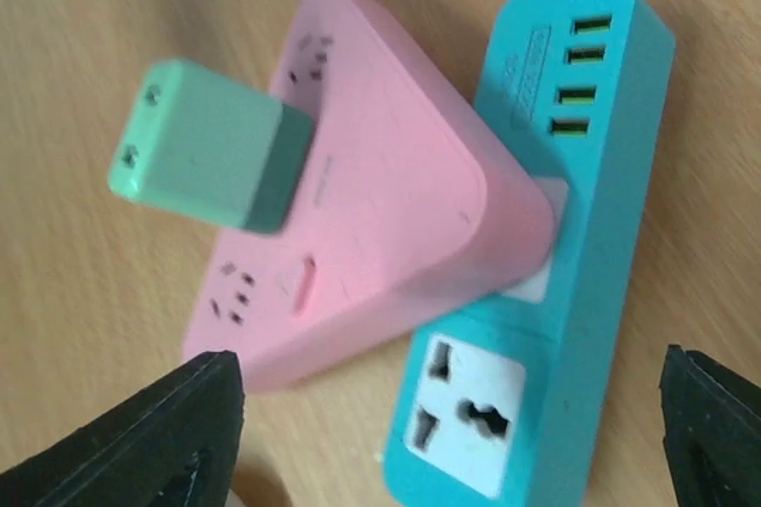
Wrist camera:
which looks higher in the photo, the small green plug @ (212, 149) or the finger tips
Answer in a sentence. The small green plug @ (212, 149) is higher in the photo.
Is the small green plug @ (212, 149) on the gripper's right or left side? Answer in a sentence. With the gripper as reference, the small green plug @ (212, 149) sits to the left.
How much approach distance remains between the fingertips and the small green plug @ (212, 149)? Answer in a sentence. Along the tool axis, the small green plug @ (212, 149) sits beyond the tool tip by 2.8 in.
